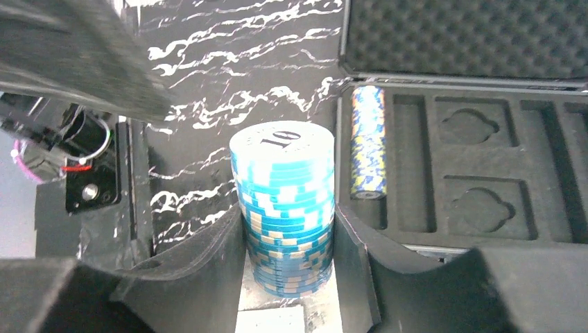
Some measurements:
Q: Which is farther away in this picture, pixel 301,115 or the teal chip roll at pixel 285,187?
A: pixel 301,115
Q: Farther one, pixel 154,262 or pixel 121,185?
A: pixel 121,185
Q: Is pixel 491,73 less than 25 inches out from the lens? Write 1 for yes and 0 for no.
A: 1
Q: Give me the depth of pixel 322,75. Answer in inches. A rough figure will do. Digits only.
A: 18
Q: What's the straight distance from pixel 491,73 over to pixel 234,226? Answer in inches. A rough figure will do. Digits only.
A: 16
